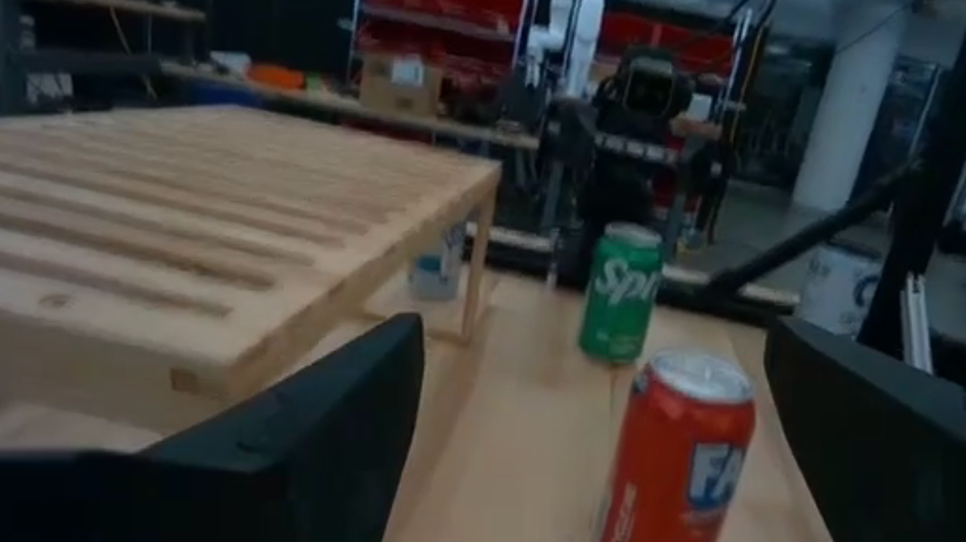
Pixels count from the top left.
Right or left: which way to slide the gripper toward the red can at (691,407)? right
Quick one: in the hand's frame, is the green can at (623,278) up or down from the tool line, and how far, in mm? down 162mm
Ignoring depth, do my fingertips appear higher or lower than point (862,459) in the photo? higher
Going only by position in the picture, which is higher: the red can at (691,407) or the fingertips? the fingertips
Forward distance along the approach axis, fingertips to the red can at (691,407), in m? around 0.148m
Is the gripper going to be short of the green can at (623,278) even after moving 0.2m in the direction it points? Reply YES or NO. YES
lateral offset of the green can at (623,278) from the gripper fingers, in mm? right 50mm
